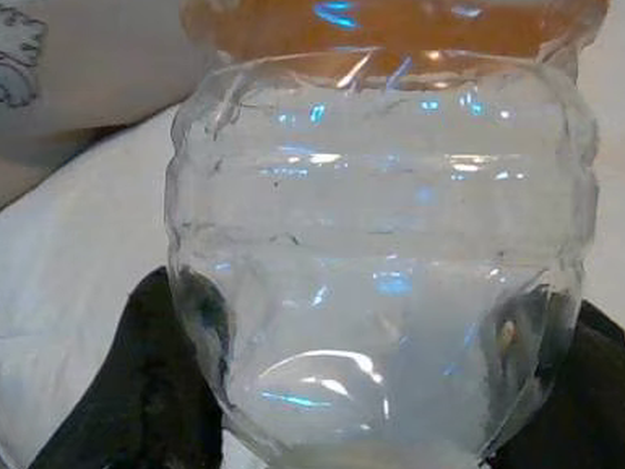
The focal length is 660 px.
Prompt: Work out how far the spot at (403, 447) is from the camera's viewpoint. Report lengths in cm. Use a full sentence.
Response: Relative to the camera, the spot at (403, 447) sits at a depth of 7.3 centimeters.

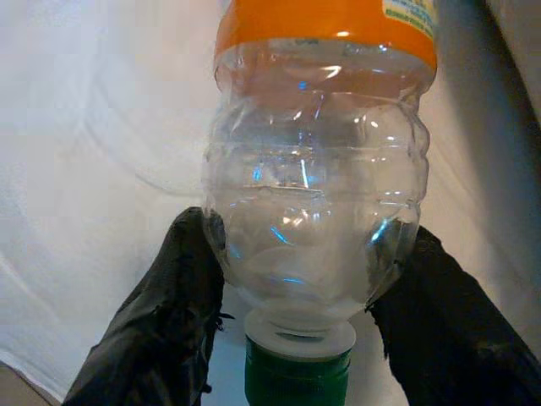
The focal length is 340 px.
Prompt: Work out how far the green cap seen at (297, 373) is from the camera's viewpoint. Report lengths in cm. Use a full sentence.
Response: Relative to the camera, the green cap seen at (297, 373) sits at a depth of 7.6 centimeters.

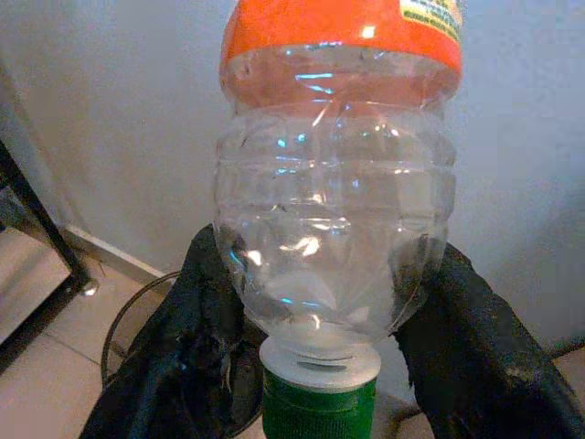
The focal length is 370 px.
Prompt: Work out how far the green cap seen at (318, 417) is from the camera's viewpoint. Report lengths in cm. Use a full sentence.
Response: Relative to the camera, the green cap seen at (318, 417) sits at a depth of 7.5 centimeters.

